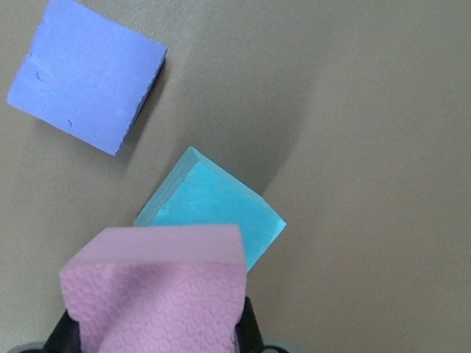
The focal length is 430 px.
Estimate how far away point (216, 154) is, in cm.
27.3
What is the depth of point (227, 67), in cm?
26.4
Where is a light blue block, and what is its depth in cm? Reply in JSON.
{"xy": [200, 194], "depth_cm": 22.0}
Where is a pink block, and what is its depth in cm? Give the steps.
Location: (156, 293)
Endpoints: (79, 326), (235, 323)
Size in the image = sqrt((235 - 79)**2 + (326 - 323)**2) = 156 px
True size ~ 5.1 cm
Distance = focal length * true size / size in the image = 430 * 5.1 / 156 = 14.1 cm
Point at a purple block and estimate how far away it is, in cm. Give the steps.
Location: (87, 75)
Endpoints: (31, 47), (143, 102)
Size in the image = sqrt((143 - 31)**2 + (102 - 47)**2) = 125 px
True size ~ 5.9 cm
Distance = focal length * true size / size in the image = 430 * 5.9 / 125 = 20.3 cm
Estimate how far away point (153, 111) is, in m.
0.266
